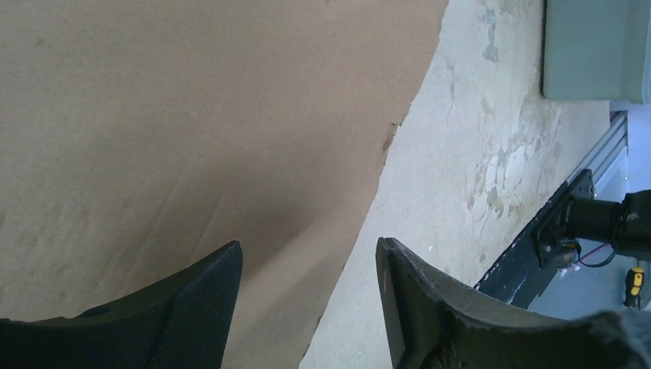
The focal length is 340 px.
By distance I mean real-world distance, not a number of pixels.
(1) What's the distance between point 44,121 and point 389,117?
Solution: approx. 15.8cm
(2) Depth estimate for point 389,117, please.
Solution: approx. 19.6cm
(3) Need to know if point 44,121 is further from the camera than point 156,324. (Y/N)
Solution: Y
(4) What distance is point 180,133 from the camera at?
Solution: approx. 14.2cm
